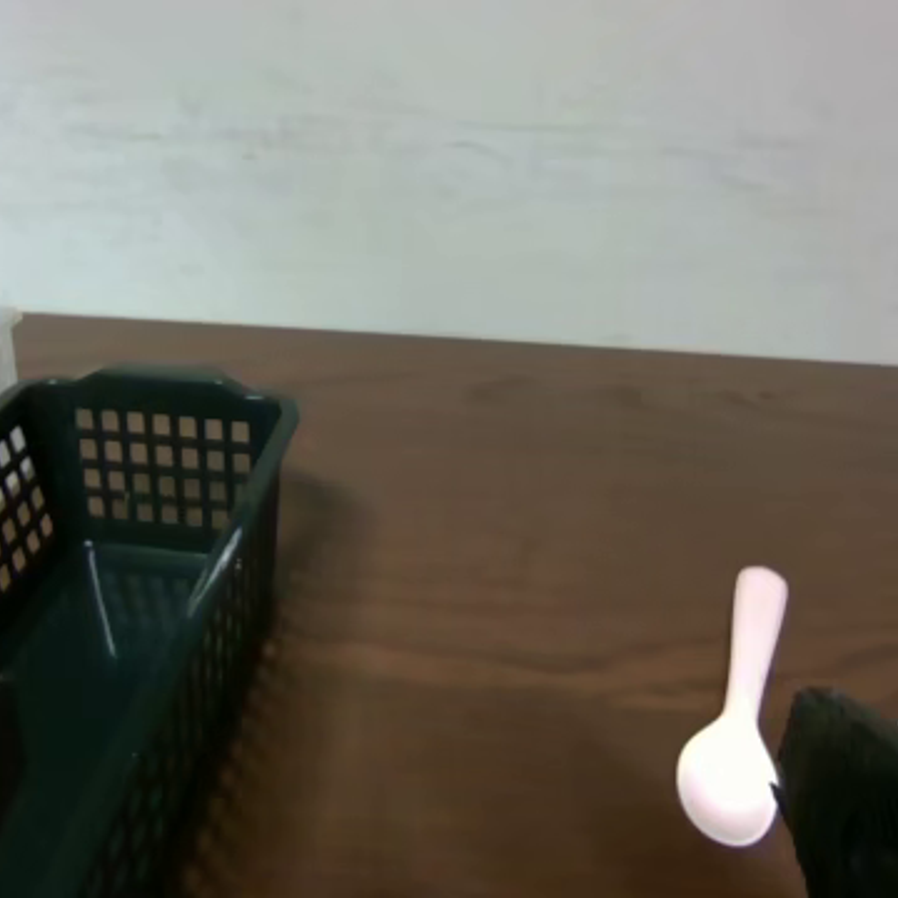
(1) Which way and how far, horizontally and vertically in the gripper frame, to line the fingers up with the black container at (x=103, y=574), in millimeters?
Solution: Go 135 millimeters to the left and 136 millimeters down.
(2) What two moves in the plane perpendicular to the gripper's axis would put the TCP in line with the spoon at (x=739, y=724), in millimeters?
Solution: To center the spoon at (x=739, y=724) on the tool axis, the gripper moves 130 millimeters to the right and 152 millimeters down.
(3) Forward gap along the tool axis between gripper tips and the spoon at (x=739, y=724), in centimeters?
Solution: Approximately 16.3 centimeters.
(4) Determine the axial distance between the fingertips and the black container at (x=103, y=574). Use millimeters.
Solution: 239 millimeters forward.
